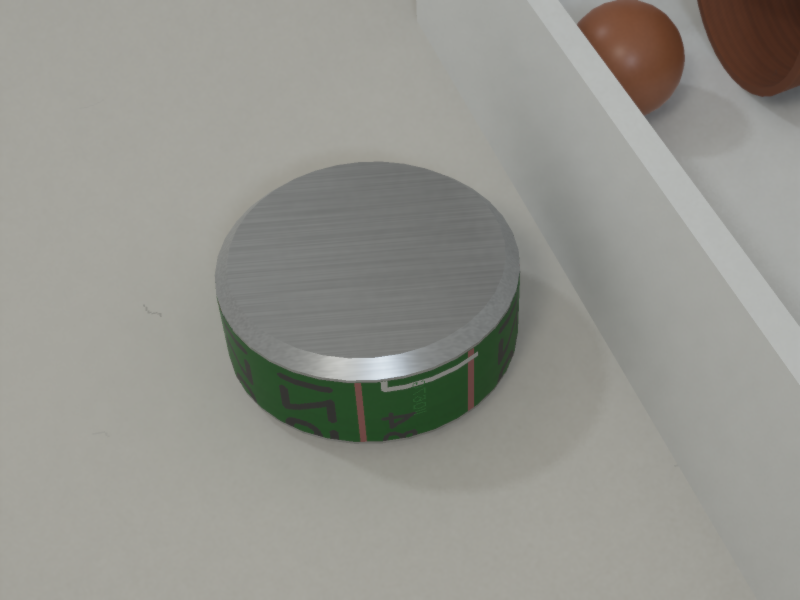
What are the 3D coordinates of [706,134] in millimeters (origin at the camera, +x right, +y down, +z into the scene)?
(104, -56, 428)

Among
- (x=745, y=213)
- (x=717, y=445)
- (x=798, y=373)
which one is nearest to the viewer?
(x=798, y=373)

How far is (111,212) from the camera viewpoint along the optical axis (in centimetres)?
41.8

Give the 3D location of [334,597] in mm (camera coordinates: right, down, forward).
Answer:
(-16, 74, 316)

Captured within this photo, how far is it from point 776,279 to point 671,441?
0.072 meters

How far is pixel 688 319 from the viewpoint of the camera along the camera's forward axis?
12.12 inches

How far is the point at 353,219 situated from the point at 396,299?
3.4cm

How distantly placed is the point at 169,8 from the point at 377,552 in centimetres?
26.4

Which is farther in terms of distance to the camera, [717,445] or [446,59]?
[446,59]

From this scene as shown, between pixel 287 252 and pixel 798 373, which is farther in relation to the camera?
pixel 287 252

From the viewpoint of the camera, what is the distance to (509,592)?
0.315 meters

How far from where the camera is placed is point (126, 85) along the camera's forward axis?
46.5 centimetres

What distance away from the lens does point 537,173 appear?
1.284 ft

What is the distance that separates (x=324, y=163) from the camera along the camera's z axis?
0.430m

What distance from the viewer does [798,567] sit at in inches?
11.18

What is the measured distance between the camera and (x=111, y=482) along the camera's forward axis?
0.343m

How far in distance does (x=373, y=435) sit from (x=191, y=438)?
0.052 meters
